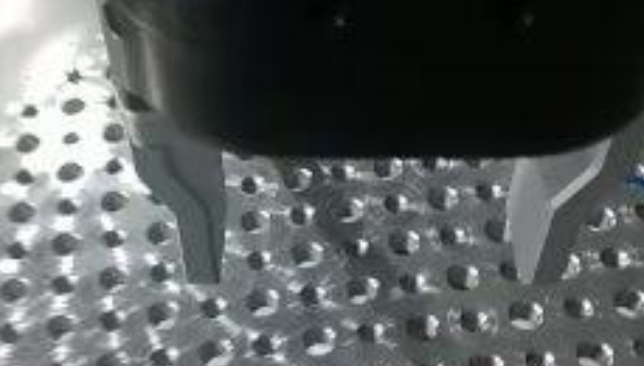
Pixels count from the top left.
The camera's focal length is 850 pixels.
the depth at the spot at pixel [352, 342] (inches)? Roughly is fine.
Approx. 9 inches.
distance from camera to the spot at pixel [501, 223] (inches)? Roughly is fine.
Approx. 10 inches.
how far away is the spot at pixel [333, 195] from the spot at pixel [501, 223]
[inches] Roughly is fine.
Approx. 2 inches.
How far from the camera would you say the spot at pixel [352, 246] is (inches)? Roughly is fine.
Approx. 10 inches.
